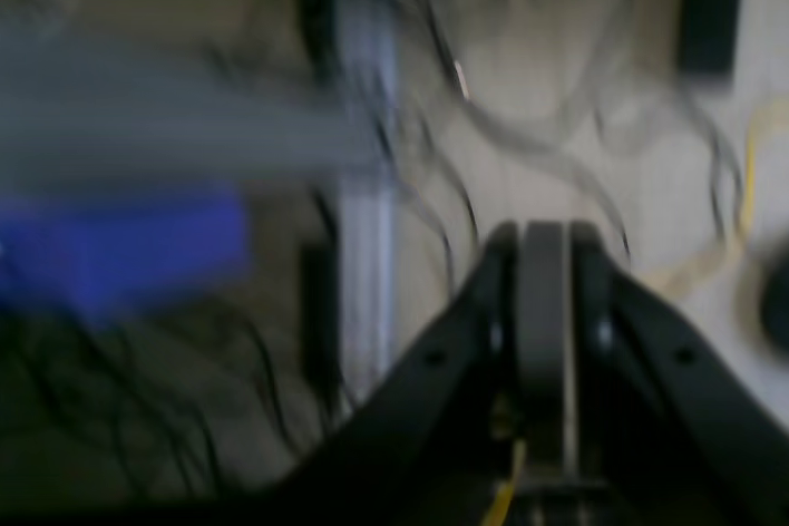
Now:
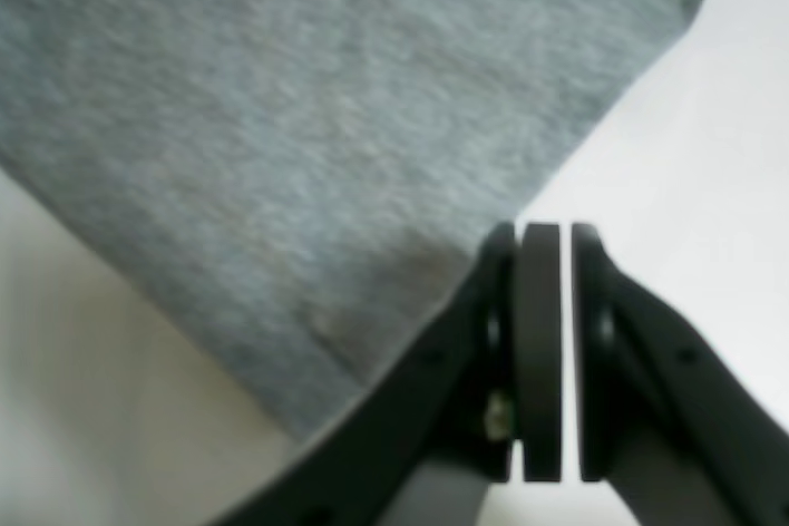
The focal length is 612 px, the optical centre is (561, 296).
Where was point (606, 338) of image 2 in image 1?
on the gripper
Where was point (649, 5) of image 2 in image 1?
out of view
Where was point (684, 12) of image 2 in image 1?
out of view
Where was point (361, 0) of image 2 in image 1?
out of view
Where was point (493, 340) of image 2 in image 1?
on the gripper
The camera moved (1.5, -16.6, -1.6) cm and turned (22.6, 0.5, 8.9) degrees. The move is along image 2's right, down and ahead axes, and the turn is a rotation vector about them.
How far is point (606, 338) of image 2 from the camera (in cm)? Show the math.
In image 1: it moves with the camera, so can't triangulate
Depth ≈ 9.2 cm
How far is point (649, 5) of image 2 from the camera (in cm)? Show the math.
In image 1: out of view, so can't triangulate
Depth ≈ 17.5 cm
